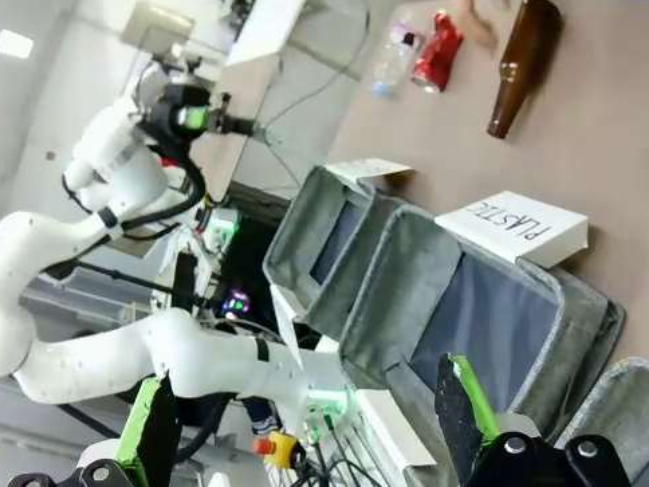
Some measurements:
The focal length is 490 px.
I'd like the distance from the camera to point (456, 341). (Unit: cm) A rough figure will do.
56
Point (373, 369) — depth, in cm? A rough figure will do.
61
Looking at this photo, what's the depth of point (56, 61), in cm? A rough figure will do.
475
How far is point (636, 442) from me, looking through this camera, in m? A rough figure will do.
0.31
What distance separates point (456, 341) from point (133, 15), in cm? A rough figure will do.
580
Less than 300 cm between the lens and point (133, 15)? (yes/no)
No
